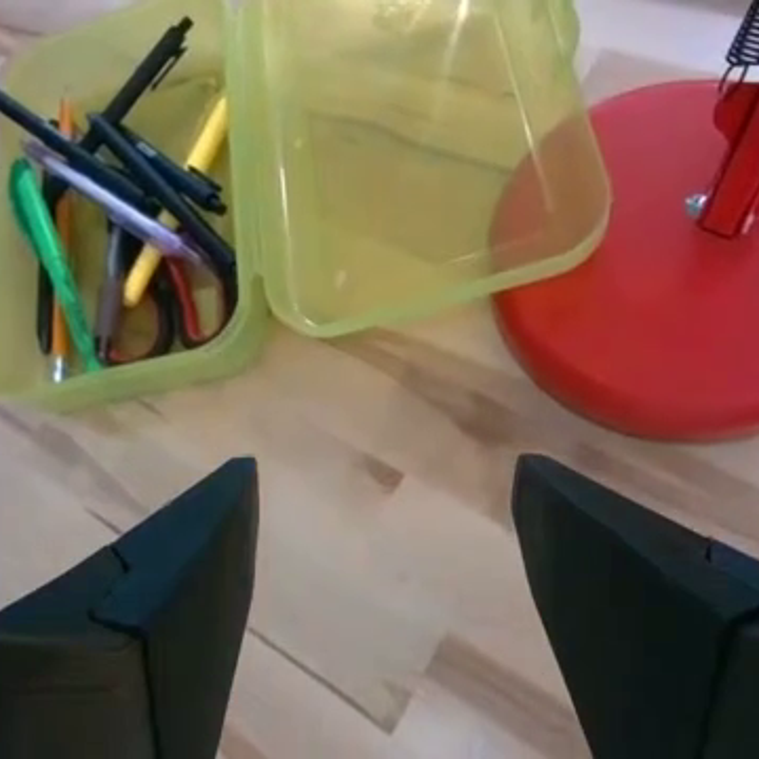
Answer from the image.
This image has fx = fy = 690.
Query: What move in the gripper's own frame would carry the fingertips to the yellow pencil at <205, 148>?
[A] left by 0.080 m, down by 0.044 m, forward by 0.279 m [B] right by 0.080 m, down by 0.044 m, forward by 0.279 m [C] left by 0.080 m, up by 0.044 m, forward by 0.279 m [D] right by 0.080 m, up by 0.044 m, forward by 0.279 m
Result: C
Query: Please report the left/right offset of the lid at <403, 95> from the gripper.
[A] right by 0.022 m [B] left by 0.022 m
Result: A
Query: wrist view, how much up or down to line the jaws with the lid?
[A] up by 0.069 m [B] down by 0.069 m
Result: A
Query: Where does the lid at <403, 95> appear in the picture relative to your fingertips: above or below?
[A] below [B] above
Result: B
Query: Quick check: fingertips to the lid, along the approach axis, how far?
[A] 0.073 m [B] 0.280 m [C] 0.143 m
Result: B
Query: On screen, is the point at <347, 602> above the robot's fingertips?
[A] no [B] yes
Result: A
